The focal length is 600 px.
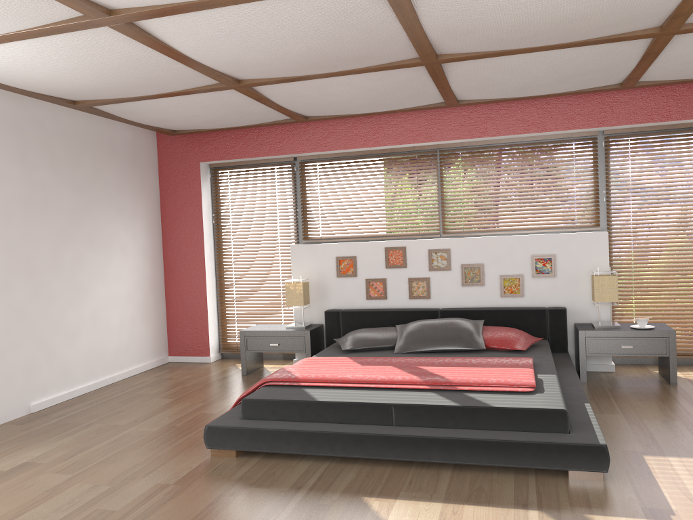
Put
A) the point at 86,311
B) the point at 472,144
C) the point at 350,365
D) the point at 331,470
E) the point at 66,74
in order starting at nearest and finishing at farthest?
1. the point at 331,470
2. the point at 66,74
3. the point at 350,365
4. the point at 86,311
5. the point at 472,144

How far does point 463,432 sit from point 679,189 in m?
3.39

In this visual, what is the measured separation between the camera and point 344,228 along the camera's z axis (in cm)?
606

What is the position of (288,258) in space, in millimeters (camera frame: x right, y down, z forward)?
(-601, -11, 6229)

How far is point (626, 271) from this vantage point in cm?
534

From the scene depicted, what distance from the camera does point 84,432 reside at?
407cm

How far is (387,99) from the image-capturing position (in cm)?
476

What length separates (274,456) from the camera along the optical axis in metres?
3.46

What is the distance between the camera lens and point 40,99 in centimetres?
441

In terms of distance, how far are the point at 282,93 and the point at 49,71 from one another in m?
1.62

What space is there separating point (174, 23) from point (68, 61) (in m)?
0.85

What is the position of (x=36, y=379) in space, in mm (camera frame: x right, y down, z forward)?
(-2429, 935, 4698)

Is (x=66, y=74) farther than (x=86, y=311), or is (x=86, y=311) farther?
(x=86, y=311)

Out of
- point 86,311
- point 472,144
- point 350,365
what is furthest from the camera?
point 472,144

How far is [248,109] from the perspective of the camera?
16.4 ft

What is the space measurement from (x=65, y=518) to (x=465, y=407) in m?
2.04

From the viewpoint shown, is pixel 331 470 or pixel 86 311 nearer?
pixel 331 470

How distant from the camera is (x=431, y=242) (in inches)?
218

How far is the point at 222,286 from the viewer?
6493 mm

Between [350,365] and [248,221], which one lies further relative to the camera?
[248,221]

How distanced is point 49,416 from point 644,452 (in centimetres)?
406

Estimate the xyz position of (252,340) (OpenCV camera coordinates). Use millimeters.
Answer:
(-874, 748, 5594)

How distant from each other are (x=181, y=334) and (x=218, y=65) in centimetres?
346
